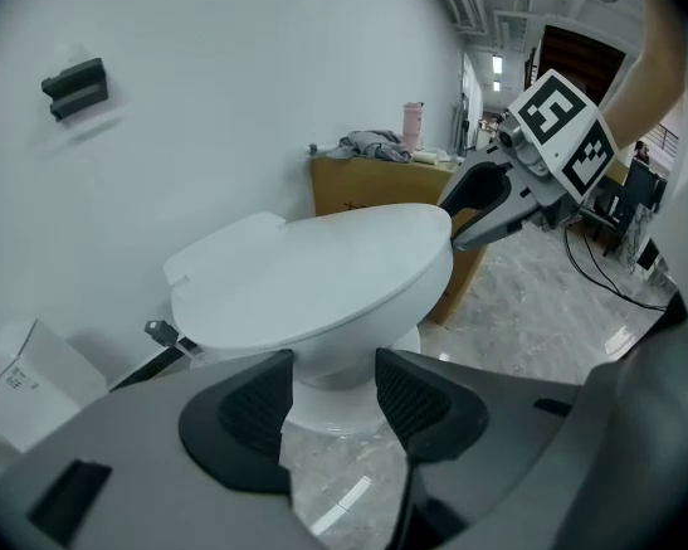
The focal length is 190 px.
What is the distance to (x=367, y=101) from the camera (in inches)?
35.60

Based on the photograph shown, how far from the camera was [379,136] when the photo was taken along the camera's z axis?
2.072 feet

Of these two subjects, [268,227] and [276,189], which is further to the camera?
[276,189]

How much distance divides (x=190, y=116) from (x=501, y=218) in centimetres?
80.8

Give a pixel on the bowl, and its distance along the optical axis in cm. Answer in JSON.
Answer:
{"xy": [361, 320], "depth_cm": 10.0}

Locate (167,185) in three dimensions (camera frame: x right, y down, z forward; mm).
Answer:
(-570, -282, 432)

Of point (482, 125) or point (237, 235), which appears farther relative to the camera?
point (482, 125)

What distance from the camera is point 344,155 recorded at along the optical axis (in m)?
0.67

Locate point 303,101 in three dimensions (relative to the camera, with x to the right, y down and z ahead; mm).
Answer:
(-170, -767, 635)

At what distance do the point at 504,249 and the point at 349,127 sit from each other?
60.71 inches

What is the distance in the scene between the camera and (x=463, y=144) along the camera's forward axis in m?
2.62

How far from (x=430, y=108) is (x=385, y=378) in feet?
8.81

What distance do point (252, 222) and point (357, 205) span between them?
449 millimetres

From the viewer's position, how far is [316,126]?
753 mm

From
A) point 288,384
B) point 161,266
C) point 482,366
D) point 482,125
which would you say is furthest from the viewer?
point 482,125

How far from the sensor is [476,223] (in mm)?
169

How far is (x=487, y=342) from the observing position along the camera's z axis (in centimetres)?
78.3

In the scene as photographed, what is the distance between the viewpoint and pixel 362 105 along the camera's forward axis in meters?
0.89
